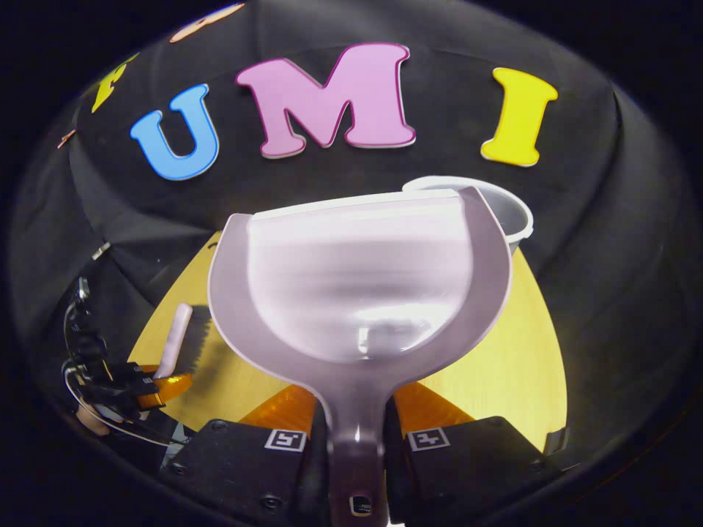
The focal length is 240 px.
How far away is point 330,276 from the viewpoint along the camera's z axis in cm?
17.2

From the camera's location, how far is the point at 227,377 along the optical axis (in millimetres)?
351

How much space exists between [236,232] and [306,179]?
436 mm

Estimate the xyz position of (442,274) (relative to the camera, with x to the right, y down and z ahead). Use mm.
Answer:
(65, 9, 158)

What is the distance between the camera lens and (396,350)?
0.147m

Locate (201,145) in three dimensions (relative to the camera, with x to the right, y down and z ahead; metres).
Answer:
(-0.380, -0.341, 0.429)

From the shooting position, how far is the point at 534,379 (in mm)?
266

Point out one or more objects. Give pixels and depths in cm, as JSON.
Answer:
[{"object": "broom", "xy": [173, 341], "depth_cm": 32.6}, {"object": "dustpan", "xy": [360, 293], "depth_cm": 16.7}]

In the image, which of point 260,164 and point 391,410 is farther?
point 260,164

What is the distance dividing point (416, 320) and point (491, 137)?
0.514 metres

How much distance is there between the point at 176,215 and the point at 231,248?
28.19 inches

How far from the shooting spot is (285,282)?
176 millimetres

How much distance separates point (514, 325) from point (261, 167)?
0.704 meters

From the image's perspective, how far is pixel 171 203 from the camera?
23.27 inches

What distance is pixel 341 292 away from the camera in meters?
0.169

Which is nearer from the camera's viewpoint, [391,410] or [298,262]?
[391,410]

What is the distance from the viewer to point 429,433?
6.2cm

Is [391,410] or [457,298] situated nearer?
[391,410]
